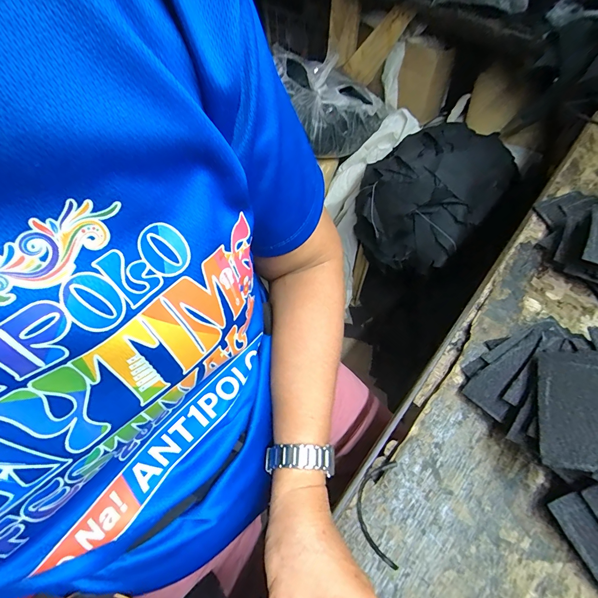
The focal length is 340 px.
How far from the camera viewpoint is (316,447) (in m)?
0.259

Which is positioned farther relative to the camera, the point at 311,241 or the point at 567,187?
the point at 567,187

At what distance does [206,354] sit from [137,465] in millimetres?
85

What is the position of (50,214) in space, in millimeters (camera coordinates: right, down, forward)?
(-96, -33, 131)

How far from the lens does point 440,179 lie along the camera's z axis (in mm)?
769

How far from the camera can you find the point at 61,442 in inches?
5.97

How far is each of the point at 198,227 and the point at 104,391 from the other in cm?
9.0

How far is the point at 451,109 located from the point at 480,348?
1279 millimetres

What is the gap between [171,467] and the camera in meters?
0.212

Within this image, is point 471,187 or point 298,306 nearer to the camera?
point 298,306

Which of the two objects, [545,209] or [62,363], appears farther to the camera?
[545,209]

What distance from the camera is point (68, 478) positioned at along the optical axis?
0.160 metres

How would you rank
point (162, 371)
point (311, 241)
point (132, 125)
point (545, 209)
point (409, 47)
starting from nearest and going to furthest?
point (132, 125)
point (162, 371)
point (311, 241)
point (545, 209)
point (409, 47)

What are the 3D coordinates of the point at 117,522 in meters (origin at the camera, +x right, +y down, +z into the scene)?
(-0.101, 0.125, 0.189)

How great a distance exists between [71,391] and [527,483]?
1.230 feet

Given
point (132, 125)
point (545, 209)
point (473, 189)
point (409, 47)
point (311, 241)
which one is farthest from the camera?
point (409, 47)

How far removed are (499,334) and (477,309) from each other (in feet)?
0.126

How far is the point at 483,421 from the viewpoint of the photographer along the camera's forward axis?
0.341 metres

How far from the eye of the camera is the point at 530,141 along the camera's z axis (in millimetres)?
897

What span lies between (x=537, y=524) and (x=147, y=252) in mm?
381

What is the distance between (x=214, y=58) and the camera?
157 millimetres

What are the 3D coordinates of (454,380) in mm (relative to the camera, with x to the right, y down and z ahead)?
(166, 87, 362)

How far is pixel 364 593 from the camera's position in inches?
8.36
